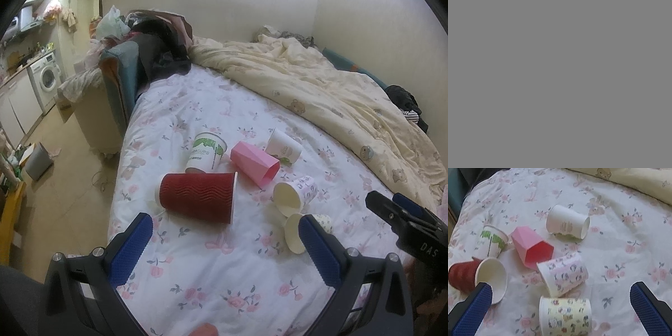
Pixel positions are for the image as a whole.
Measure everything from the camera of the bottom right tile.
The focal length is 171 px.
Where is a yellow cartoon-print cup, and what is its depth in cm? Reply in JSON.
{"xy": [566, 318], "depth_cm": 20.8}
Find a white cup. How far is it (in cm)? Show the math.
Pixel: (568, 224)
Endpoints: (565, 235), (570, 209)
Size in pixels = √((570 - 565)² + (235 - 209)²) = 26 px
Actual size ≈ 6.0 cm
Distance from the camera = focal length · actual size / size in pixels = 171 · 6.0 / 26 = 39.5 cm
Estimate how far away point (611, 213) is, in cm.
41.9
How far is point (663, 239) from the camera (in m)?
0.312
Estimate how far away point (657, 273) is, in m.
0.274
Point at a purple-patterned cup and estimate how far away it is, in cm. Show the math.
Pixel: (565, 274)
Endpoints: (543, 282), (584, 264)
Size in pixels = √((584 - 543)² + (282 - 264)²) = 45 px
Actual size ≈ 7.1 cm
Distance from the camera = focal length · actual size / size in pixels = 171 · 7.1 / 45 = 27.0 cm
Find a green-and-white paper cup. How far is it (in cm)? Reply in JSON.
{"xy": [491, 243], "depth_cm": 35.6}
